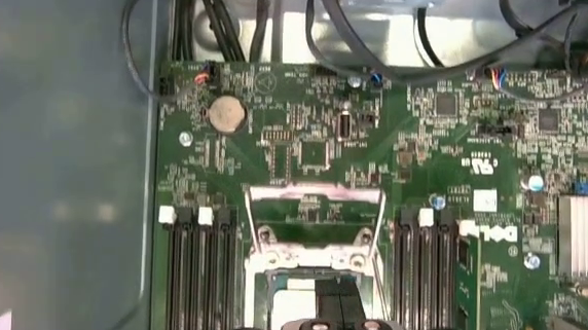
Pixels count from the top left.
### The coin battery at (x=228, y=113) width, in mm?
Probably around 21 mm.

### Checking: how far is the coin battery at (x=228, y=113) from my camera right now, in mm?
225 mm, roughly.

